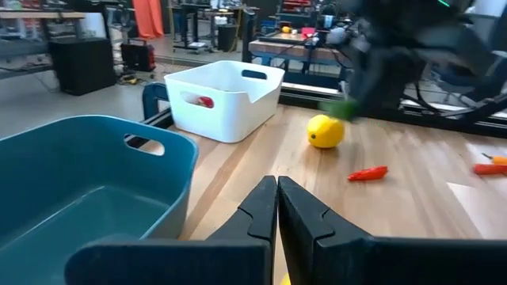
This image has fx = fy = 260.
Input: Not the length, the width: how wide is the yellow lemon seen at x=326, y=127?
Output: Around 54 millimetres, I'd say.
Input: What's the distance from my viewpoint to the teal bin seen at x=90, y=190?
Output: It's roughly 260 millimetres from the lens.
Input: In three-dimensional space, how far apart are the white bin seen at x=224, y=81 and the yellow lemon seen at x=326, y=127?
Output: I'd say 258 millimetres.
